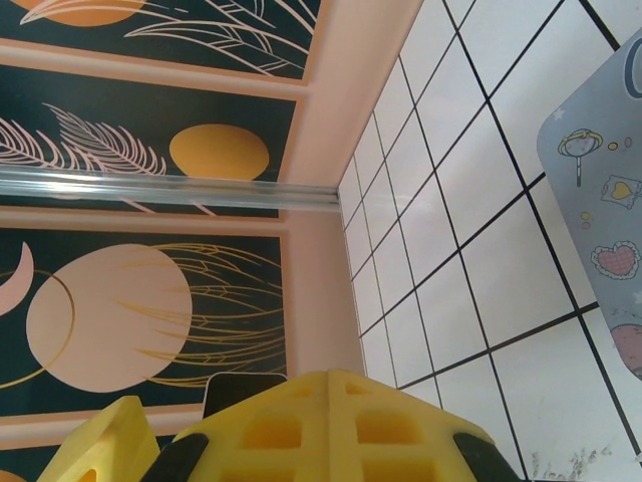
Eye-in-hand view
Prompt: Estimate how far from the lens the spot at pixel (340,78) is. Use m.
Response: 0.608 m

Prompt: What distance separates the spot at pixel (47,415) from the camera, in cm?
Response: 56.5 cm

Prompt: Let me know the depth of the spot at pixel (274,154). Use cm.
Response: 74.3 cm

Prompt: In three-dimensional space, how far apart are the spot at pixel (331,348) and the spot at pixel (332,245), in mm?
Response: 214 mm

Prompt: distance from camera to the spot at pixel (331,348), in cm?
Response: 70.7 cm

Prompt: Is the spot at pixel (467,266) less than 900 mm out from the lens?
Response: Yep

